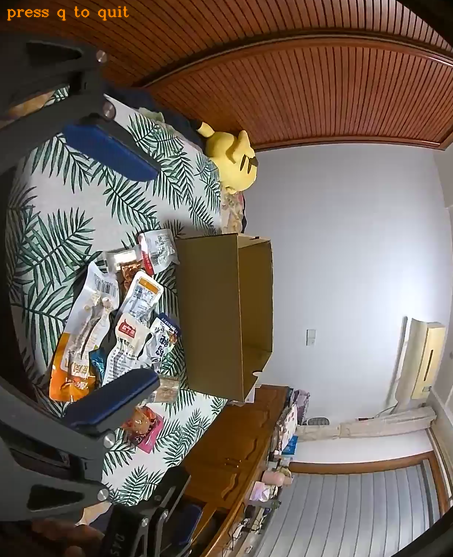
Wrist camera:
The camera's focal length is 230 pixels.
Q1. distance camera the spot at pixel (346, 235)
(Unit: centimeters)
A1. Looks like 185.8 cm.

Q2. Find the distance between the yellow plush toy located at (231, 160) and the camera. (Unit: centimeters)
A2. Its depth is about 94.6 cm.

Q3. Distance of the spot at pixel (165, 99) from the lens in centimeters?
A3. Estimated at 63.8 cm.

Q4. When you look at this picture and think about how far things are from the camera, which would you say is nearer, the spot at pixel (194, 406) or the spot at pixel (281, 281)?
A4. The spot at pixel (194, 406) is the nearer one.

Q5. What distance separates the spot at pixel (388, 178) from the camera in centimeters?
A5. I'd estimate 160.1 cm.

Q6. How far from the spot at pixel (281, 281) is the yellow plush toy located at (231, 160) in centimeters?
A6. They're about 144.1 cm apart.

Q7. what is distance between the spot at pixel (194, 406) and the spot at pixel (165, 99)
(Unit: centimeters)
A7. It comes to 100.4 cm.

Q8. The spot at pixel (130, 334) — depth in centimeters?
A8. The spot at pixel (130, 334) sits about 27.8 cm away.

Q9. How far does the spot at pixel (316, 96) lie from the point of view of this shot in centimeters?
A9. I'd say 61.9 cm.

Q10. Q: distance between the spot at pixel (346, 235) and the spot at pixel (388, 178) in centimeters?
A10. Roughly 75.6 cm in a straight line.

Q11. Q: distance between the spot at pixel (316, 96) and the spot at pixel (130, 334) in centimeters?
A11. The distance is about 99.1 cm.

